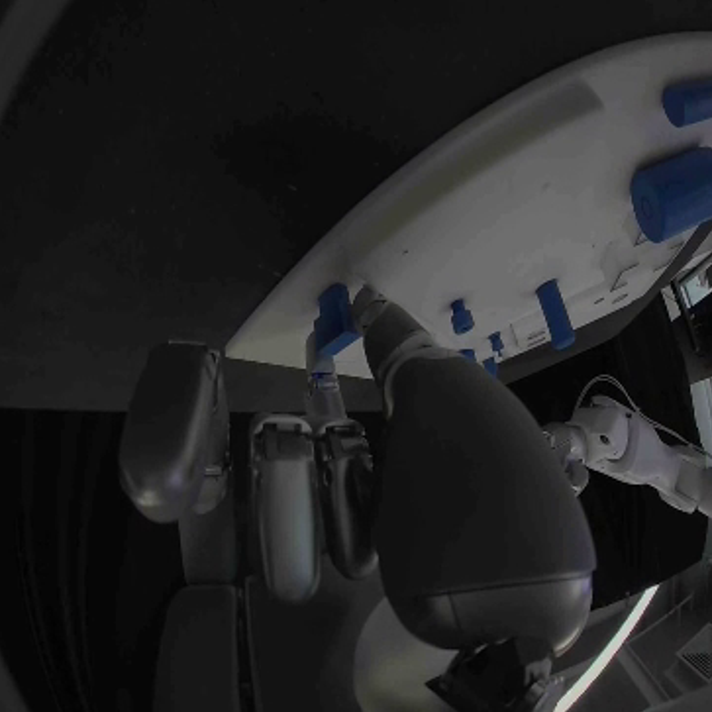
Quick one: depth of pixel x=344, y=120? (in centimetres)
about 7.6 centimetres

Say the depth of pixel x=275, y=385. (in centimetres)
about 26.3 centimetres

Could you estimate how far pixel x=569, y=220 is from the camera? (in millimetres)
about 98 millimetres

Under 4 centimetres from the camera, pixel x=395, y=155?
no

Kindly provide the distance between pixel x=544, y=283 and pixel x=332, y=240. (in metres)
about 0.142 metres

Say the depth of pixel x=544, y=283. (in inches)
about 5.9 inches

